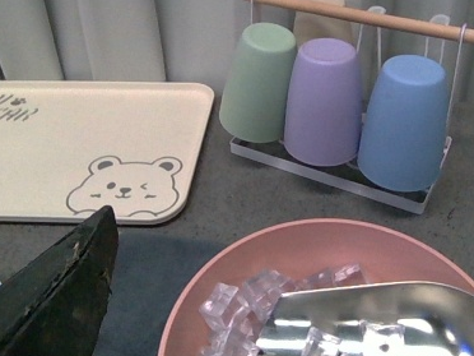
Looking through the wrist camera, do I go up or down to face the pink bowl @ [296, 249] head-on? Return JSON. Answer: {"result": "down"}
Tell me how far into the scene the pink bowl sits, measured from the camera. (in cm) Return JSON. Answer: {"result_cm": 36.2}
